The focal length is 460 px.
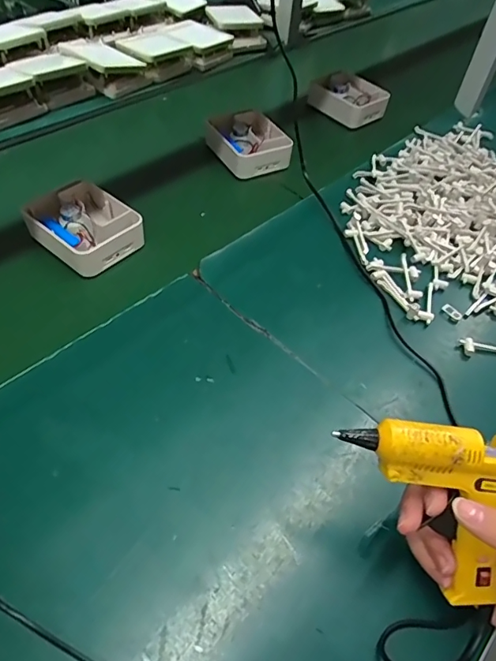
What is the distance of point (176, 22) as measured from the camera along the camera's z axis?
3.461 ft

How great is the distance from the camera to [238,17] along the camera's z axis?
1077 millimetres

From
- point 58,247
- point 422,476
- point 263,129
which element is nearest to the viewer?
point 422,476

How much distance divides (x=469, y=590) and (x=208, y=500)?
8.07 inches

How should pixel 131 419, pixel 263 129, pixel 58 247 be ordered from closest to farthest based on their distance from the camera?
pixel 131 419
pixel 58 247
pixel 263 129

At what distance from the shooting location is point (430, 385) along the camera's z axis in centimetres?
48.5

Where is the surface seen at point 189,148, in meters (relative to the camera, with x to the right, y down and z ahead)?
(-0.098, -0.303, 0.768)

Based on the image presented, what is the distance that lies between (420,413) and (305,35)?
0.973 m

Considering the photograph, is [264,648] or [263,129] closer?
[264,648]

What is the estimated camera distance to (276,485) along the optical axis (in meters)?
0.405

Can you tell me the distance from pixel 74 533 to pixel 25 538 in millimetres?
36

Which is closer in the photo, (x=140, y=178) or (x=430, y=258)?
(x=430, y=258)

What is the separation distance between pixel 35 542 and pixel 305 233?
45.2 cm

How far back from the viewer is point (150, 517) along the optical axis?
0.382 metres

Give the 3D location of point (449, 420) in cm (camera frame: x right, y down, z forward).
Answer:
(20.3, 9.0, 46.4)

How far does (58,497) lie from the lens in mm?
384

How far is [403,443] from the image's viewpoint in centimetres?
30.1

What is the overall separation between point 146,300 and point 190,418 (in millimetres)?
156

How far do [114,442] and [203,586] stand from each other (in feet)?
0.467

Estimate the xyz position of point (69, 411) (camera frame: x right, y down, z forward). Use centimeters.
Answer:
(-16.3, 7.4, 42.3)

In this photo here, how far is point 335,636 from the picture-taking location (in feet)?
1.116

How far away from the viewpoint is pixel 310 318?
0.534m
